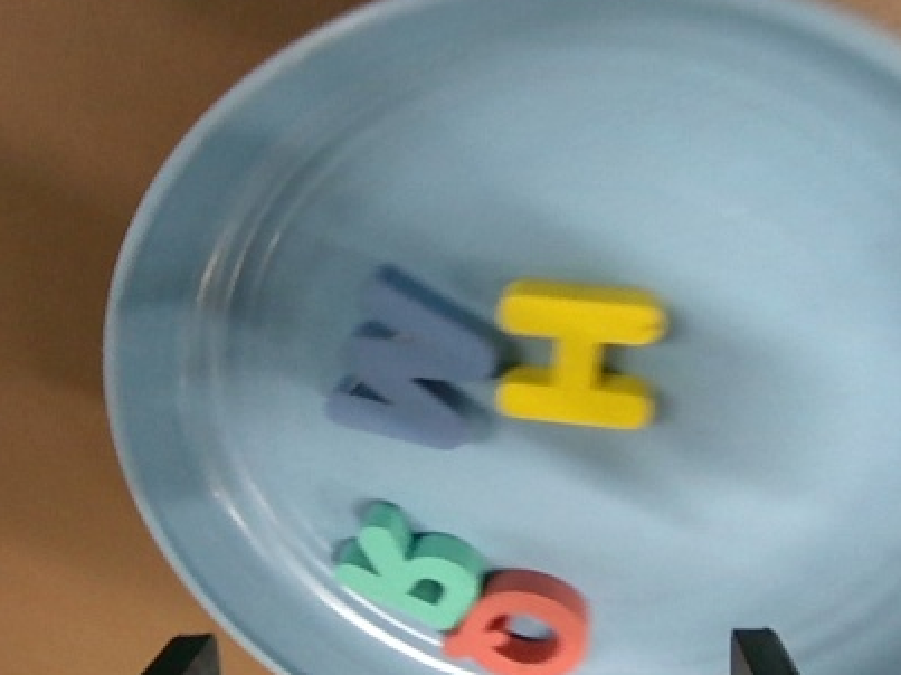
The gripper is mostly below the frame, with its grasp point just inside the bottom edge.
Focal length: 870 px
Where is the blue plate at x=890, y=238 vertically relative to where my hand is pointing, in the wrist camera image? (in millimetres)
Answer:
76 mm up
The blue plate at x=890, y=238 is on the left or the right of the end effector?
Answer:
right
